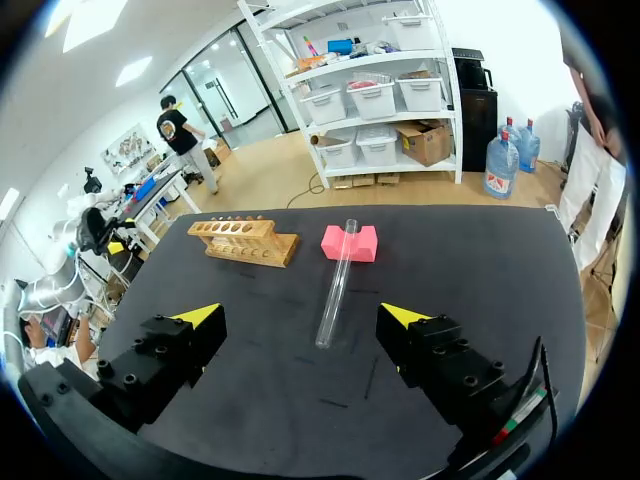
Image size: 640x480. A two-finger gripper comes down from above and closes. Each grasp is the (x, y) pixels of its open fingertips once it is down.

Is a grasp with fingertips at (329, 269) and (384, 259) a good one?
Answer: Yes

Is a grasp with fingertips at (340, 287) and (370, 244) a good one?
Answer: No

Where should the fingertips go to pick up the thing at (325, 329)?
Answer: [[326, 281], [354, 286]]

